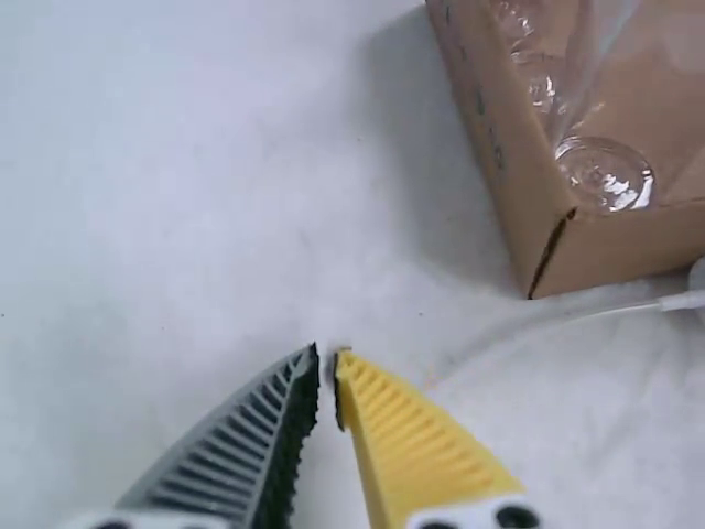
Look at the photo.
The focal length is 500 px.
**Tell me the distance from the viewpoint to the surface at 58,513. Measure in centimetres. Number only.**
15.2

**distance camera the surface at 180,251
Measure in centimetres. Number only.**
19.1

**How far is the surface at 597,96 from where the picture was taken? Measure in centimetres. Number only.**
19.3

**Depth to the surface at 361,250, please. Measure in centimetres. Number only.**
18.0

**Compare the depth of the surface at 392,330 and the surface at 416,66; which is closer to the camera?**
surface at 392,330

